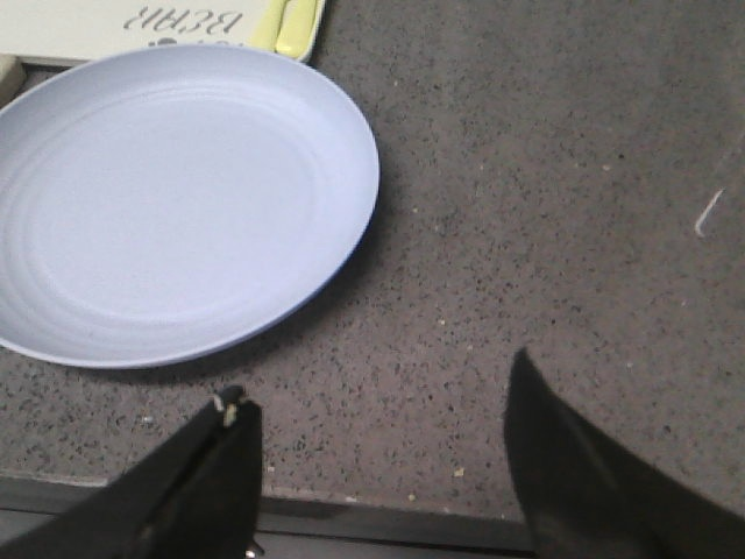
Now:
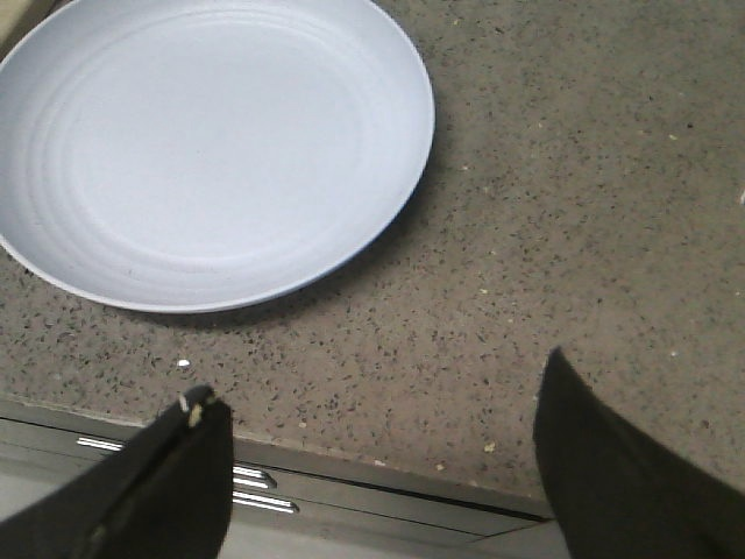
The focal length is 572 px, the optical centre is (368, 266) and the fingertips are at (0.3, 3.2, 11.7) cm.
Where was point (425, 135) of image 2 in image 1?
[371, 183]
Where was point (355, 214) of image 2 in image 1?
[311, 260]
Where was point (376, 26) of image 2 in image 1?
[321, 91]
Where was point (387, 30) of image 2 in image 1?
[330, 94]
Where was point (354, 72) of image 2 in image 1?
[303, 134]
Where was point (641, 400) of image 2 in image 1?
[603, 411]
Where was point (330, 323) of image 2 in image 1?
[293, 366]
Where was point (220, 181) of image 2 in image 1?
[179, 241]
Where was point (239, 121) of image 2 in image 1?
[196, 186]
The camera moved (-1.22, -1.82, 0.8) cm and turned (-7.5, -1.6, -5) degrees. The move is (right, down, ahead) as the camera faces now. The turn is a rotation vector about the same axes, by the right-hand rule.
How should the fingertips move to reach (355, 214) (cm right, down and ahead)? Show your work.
Match in image 1: (311, 260)
Lens distortion: small
Corrected for the turn = (311, 260) rotated by (7.5, 1.6, 5) degrees = (331, 180)
Parallax in y = 180 − 214 = -34 px
Pixels from centre = 180 − 266 = -86 px
Depth = (focal length × move down − pixels from centre × move ahead) ÷ parallax = (572 × (-1.82) − (-86) × 0.8) ÷ (-34) = (-1041.04 − (-68.8)) ÷ (-34) = -972.24 ÷ (-34) = 28.6 cm
Right of the camera = (x − centre x) × depth ÷ focal length = (355 − 368) × 28.6 ÷ 572 = -0.7 cm
Down from the camera = (y − centre y) × depth ÷ focal length = (214 − 266) × 28.6 ÷ 572 = -2.6 cm
From the fingertips = (right, down, depth) − fingertips = (-0.7, -2.6, 28.6) − (0.3, 3.2, 11.7) = (-1.0, -5.8, 16.9) cm
Would closing now pinch that exact spot? no
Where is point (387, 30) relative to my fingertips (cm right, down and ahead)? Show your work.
Match in image 1: (330, 94)
Lens distortion: small, but there's too little parallax to triangulate reliably
Estimated depth ≈ 31.8 cm
Right of the camera = (x − centre x) × depth ÷ focal length = (387 − 368) × 31.8 ÷ 572 = 1.1 cm
Down from the camera = (y − centre y) × depth ÷ focal length = (30 − 266) × 31.8 ÷ 572 = -13.1 cm
From the fingertips = (right, down, depth) − fingertips = (1.1, -13.1, 31.8) − (0.3, 3.2, 11.7) = (0.8, -16.3, 20.1) cm
Would closing now pinch that exact spot? no
